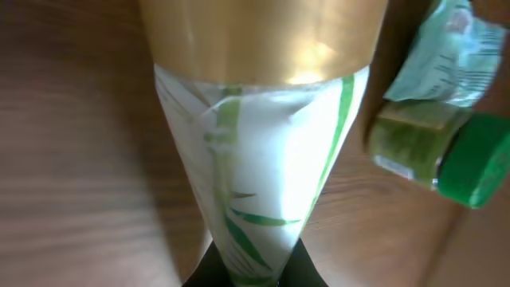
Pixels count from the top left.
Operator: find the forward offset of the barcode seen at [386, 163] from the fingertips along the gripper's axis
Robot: 119 millimetres in the pointing direction.
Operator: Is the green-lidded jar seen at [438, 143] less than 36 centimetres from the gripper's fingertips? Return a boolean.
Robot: True
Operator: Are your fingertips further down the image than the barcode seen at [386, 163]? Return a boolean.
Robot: True.
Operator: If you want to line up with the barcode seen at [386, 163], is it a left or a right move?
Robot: Pretty sure it's right.
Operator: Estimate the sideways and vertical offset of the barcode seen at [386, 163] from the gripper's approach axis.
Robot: It's 113 millimetres right and 35 millimetres down in the gripper's frame.
